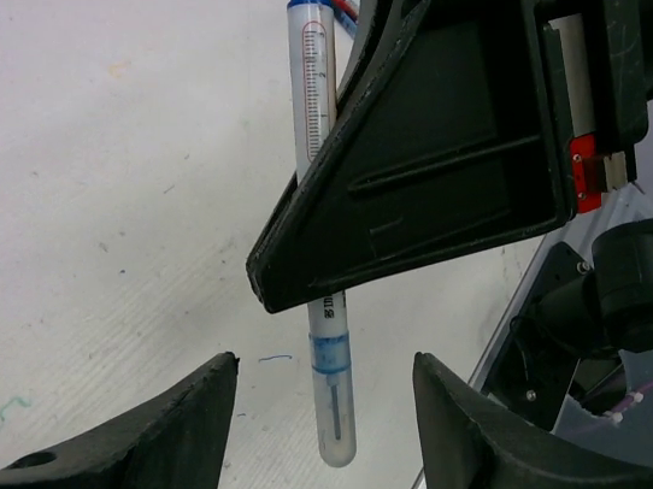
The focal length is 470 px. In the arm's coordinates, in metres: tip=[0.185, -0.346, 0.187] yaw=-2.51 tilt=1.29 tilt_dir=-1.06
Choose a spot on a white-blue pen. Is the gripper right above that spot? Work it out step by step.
White-blue pen: pixel (311, 16)
Where the gripper would land: (332, 361)
Gap right in the picture ≈ -0.030 m
Gap up in the picture ≈ 0.065 m
Picture right, in the arm's axes = (cos(yaw), sin(yaw)) = (cos(-2.51), sin(-2.51)) = (-0.807, -0.590)
Picture up, in the arm's axes = (-sin(yaw), cos(yaw)) = (0.590, -0.807)
Move = gap right · picture right + gap up · picture up = -0.030 · (-0.807, -0.590) + 0.065 · (0.590, -0.807) = (0.063, -0.035) m
Target = tip + move = (0.185, -0.346) + (0.063, -0.035) = (0.248, -0.381) m
Distance to move = √(0.063² + (-0.035)²) = 0.072 m
Lined up (within 0.02 m)? 0.072 ≥ 0.02, so no
